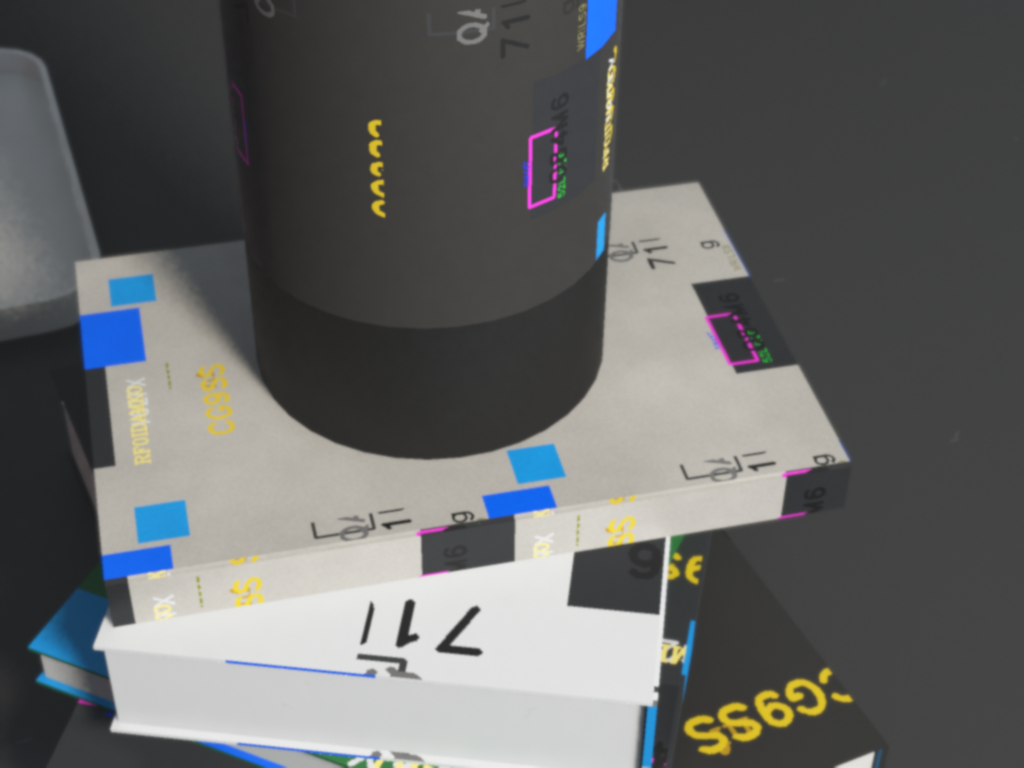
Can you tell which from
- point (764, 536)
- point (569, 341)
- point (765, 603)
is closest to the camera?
point (569, 341)

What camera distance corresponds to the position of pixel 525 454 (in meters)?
0.434

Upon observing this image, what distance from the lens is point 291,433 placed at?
0.439 m

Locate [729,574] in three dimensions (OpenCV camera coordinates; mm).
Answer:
(60, 52, 502)

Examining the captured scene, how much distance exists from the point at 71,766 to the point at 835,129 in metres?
0.426

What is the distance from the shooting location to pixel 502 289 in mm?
404

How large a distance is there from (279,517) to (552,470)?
0.212ft

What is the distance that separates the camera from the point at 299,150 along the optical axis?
38.5 cm

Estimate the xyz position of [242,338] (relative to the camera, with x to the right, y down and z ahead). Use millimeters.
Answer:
(-69, -12, 466)

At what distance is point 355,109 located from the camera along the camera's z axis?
1.218 feet

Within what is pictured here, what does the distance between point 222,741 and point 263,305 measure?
0.334 ft

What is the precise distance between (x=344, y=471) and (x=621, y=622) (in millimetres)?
74

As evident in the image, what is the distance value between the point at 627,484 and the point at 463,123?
101 mm

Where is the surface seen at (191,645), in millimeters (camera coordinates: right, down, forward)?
(-71, 58, 407)

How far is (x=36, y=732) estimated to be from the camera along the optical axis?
50.1 centimetres

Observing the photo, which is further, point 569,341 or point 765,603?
point 765,603

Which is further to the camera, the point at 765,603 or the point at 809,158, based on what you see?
the point at 809,158

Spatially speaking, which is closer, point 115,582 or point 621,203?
point 115,582

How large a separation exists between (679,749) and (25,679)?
18.8 cm

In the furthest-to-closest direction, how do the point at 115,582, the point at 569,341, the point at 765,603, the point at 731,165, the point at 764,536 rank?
the point at 731,165, the point at 764,536, the point at 765,603, the point at 569,341, the point at 115,582

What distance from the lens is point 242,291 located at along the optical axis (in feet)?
1.577

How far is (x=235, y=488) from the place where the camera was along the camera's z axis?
425 mm

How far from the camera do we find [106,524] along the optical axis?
0.415 metres
